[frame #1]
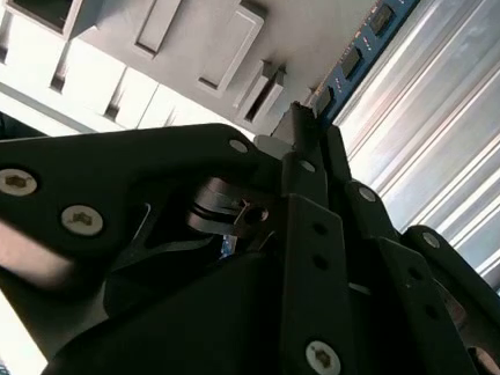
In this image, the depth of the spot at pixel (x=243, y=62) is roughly 287 millimeters.
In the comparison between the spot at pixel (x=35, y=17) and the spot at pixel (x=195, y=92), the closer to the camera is the spot at pixel (x=35, y=17).
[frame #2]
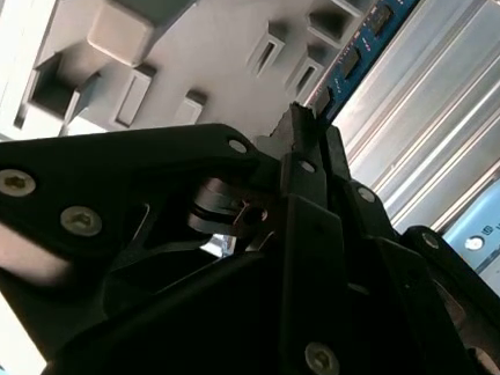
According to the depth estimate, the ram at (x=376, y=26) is 150 millimeters from the camera.
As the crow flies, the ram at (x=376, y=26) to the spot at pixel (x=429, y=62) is 237 millimeters.
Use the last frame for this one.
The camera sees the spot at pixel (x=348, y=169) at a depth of 142 millimeters.
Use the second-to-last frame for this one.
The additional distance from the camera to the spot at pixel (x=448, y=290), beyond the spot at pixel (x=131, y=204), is 21 millimeters.
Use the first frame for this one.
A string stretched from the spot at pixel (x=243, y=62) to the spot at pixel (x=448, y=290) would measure 211 millimeters.
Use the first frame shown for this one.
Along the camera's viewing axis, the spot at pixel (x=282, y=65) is 288 millimeters out.
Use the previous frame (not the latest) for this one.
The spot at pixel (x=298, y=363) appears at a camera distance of 66 millimeters.
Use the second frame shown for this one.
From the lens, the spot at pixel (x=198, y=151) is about 108 millimeters away.
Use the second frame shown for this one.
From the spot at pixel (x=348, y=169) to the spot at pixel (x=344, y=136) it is 270 millimeters.
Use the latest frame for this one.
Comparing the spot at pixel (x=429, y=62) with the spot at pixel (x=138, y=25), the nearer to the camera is the spot at pixel (x=138, y=25).
